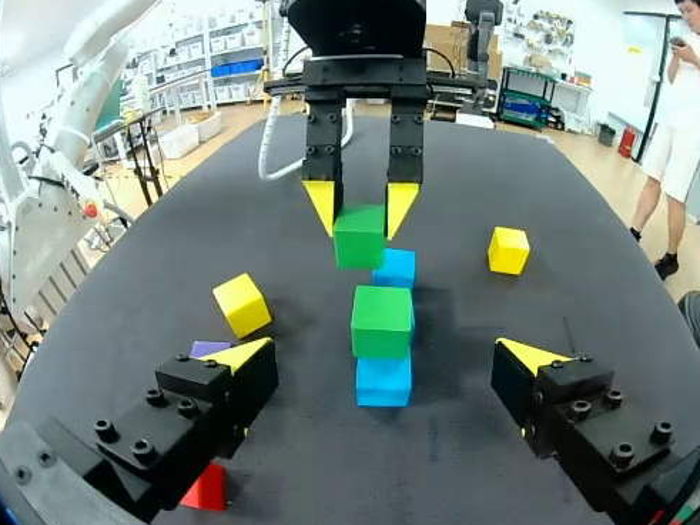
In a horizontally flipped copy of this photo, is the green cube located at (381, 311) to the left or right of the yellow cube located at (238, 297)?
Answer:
Left
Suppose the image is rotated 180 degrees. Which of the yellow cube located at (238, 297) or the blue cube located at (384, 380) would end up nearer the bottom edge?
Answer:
The yellow cube
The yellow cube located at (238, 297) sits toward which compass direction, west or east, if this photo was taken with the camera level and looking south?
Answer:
East
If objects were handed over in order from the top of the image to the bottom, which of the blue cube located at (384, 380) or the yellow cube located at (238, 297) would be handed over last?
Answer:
The blue cube
